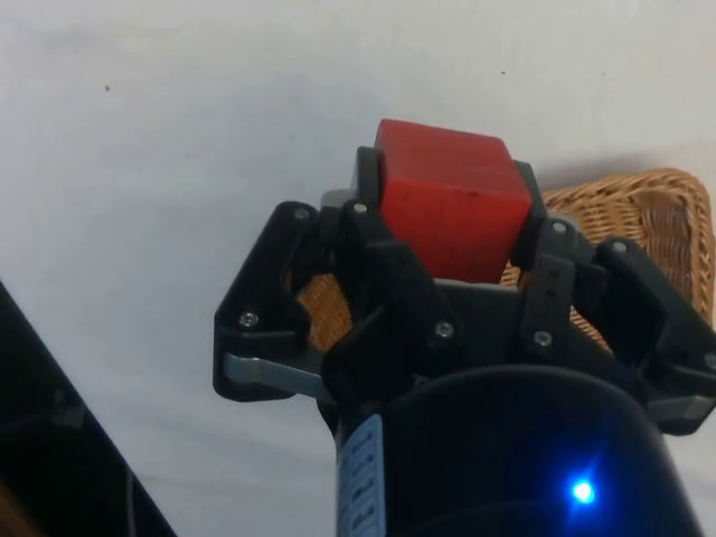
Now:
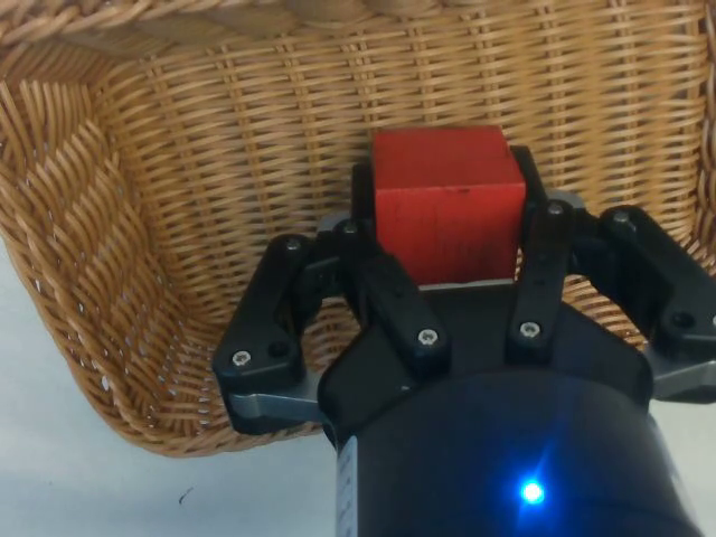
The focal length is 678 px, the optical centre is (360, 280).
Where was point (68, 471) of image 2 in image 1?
[288, 440]
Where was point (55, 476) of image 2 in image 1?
[280, 443]
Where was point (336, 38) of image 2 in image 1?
hidden
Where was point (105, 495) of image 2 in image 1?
[307, 455]
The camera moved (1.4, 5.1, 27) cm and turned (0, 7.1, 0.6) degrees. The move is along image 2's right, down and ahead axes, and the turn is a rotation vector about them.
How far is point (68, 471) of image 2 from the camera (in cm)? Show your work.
Match in image 1: (288, 440)
Lens distortion: small
With the camera's turn undone = (288, 440) rotated by (0, -7.1, -0.6) degrees = (203, 445)
Shift in x = 203 - 68 = 135 px
Pixels from centre = 203 - 360 = -157 px
Depth = (focal length * move right - pixels from centre * move ahead) / shift = (678 * 1.4 - (-157) * 27) / 135 = (949.2 - (-4239)) / 135 = 5188.2 / 135 = 38.4 cm
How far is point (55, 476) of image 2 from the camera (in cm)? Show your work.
Match in image 1: (280, 443)
Lens distortion: small
With the camera's turn undone = (280, 443) rotated by (0, -7.1, -0.6) degrees = (195, 448)
Shift in x = 195 - 55 = 140 px
Pixels from centre = 195 - 360 = -165 px
Depth = (focal length * move right - pixels from centre * move ahead) / shift = (678 * 1.4 - (-165) * 27) / 140 = (949.2 - (-4455)) / 140 = 5404.2 / 140 = 38.6 cm
